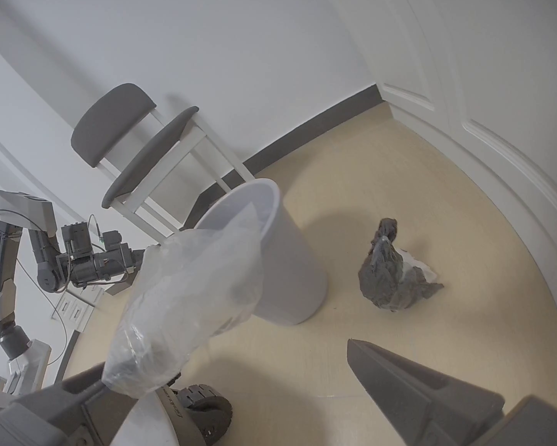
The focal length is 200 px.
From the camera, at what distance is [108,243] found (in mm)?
336

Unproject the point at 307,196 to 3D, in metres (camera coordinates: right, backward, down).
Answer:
(0.097, -0.679, -0.090)

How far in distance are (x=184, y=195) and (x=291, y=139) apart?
668 mm

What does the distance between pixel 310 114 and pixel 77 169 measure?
3.975 ft

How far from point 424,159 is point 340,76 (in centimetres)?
55.1

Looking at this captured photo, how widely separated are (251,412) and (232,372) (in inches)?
4.22

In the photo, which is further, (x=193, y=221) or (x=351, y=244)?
(x=193, y=221)

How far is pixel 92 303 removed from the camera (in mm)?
1747

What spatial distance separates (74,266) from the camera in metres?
0.27

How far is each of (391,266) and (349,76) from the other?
0.90 m

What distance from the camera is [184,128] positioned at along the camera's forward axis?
1.697 feet

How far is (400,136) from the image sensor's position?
1.991ft

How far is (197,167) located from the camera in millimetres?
1065

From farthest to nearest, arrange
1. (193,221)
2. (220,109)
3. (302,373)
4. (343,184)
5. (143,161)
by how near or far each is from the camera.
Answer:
(193,221) > (220,109) > (343,184) > (143,161) > (302,373)

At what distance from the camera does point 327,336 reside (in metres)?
0.34

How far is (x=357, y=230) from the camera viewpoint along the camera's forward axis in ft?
1.53

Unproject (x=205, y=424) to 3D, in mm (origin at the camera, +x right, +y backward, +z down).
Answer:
(-117, -224, 347)

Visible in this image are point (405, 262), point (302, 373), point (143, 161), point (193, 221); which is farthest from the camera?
point (193, 221)

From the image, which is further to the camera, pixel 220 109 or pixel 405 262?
pixel 220 109

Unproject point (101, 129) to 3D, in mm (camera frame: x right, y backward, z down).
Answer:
(-709, -596, -417)

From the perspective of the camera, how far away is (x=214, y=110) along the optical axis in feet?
2.84

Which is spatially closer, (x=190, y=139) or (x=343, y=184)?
(x=190, y=139)

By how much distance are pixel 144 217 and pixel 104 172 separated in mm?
338
